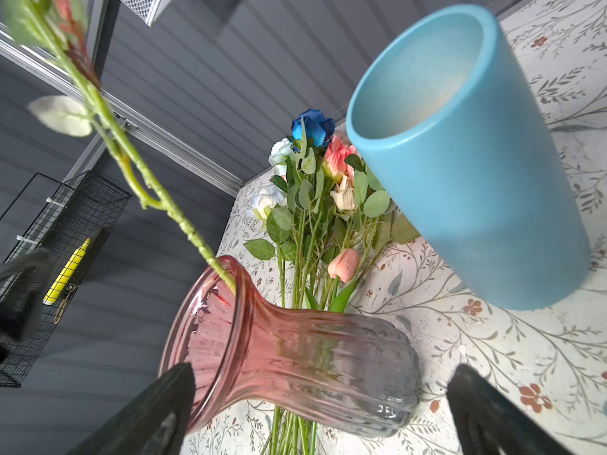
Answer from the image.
Is the sign of range_to(the dark blue rose at pixel (318, 126)) minus range_to(the blue cylinder vase) positive or negative?
A: negative B: positive
B: positive

When painting this scene from back to front, would the blue cylinder vase be painted before the dark blue rose at pixel (318, 126)?
A: yes B: no
B: no

Excluding the object nearer the right edge of the view, which one remains, the blue cylinder vase or the pink flower at pixel (342, 267)?
A: the blue cylinder vase B: the pink flower
B: the pink flower

After exchanging the two side halves of this picture, would the right half contain the blue cylinder vase?
A: no B: yes
A: no

